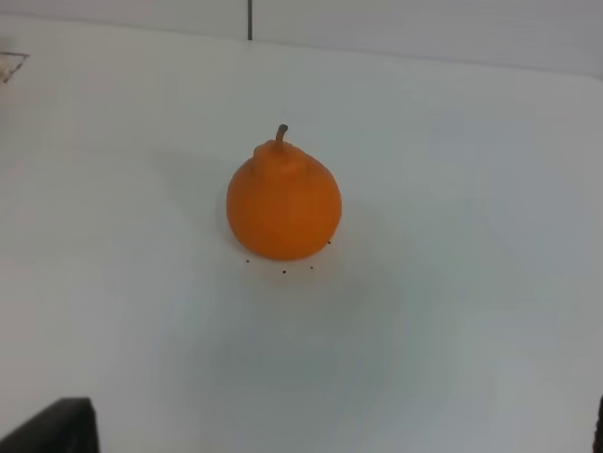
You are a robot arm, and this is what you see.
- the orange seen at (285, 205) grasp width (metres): 0.083
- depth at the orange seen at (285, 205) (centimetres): 46.0
